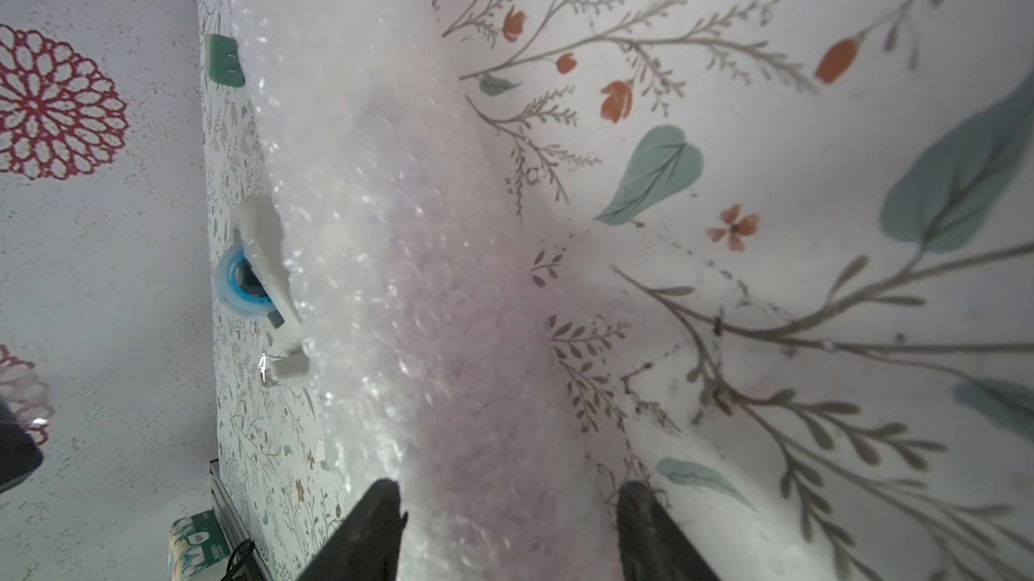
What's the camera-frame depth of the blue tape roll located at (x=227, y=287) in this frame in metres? 0.241
